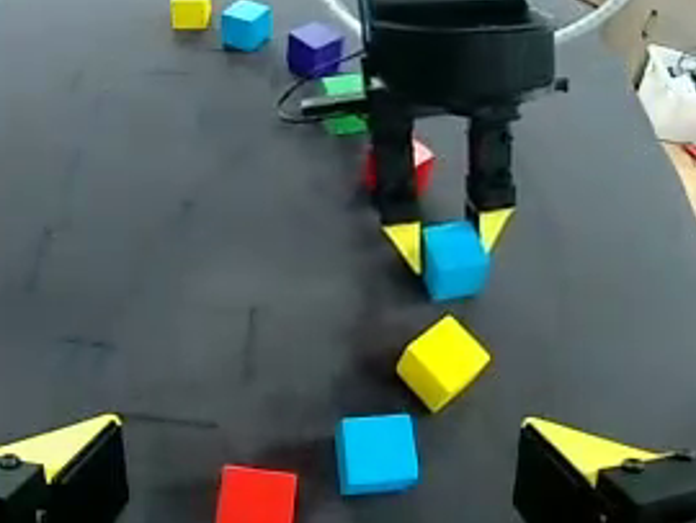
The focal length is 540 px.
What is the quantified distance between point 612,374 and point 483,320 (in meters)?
0.087

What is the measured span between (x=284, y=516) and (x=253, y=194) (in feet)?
0.653

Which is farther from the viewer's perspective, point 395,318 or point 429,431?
point 395,318

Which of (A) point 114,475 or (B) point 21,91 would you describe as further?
(B) point 21,91

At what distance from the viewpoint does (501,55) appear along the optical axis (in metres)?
0.172

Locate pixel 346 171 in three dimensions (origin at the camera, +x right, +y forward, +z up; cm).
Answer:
(-0.1, 35.4, 5.9)

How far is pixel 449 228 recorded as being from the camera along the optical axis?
0.981 feet

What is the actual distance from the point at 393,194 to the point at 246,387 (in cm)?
12.3

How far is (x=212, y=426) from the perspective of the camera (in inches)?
9.80

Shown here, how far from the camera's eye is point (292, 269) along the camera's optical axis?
0.306 metres

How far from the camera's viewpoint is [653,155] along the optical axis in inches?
16.17

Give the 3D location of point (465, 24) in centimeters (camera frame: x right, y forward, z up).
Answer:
(4.2, 17.4, 8.2)

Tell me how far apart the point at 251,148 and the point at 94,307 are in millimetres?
152

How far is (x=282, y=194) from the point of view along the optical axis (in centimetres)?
33.6

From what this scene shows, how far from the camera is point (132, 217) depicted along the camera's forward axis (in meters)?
0.312

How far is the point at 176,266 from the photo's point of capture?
0.297m

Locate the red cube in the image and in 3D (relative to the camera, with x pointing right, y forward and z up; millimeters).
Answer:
(259, 503), at (-35, 204, -100)

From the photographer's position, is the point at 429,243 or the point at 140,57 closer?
the point at 429,243
